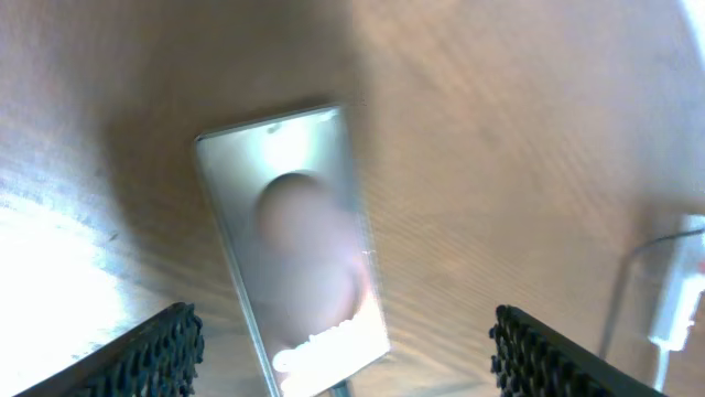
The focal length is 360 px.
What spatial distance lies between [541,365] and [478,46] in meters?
0.241

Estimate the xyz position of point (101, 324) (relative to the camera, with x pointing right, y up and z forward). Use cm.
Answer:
(-11.3, -5.6, 15.8)

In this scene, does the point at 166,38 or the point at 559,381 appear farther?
the point at 166,38

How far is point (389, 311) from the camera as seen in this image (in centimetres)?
24.9

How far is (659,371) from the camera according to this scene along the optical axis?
1.931ft

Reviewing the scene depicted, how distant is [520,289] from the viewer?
0.334 m

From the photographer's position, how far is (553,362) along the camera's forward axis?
7.8 centimetres

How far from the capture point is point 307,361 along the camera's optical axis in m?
0.210

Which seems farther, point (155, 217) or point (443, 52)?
point (443, 52)

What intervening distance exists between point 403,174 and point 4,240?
19.9 cm

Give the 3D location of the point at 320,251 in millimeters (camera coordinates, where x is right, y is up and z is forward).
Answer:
(-20, -30, 204)

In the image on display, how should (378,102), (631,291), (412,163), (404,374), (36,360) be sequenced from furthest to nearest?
(631,291) > (404,374) > (412,163) > (378,102) > (36,360)

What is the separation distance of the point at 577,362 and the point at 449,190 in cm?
20.0

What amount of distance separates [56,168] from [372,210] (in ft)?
0.521

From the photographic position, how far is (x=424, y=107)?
24.2cm

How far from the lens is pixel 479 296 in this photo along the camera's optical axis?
0.990 ft

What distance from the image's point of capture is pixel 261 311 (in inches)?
7.78

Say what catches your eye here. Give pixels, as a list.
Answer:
- thin cord (662,366)
